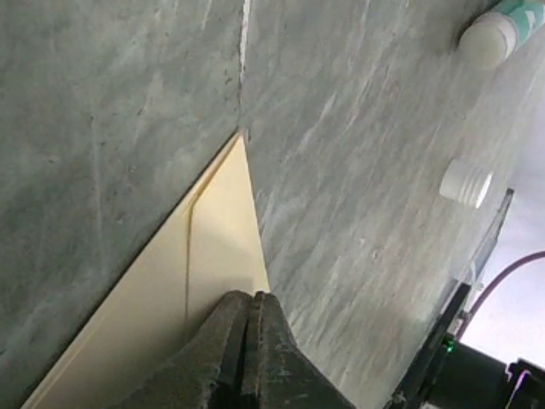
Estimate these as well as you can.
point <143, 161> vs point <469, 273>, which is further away Point <469, 273>.
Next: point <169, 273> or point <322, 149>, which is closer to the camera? Point <169, 273>.
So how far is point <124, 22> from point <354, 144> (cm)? 11.1 cm.
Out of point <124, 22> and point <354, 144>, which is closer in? Point <124, 22>.
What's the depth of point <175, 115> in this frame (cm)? 10.3 cm.
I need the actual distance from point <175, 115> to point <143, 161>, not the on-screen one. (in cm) 0.9 cm.
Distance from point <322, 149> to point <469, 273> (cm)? 54.1 cm.
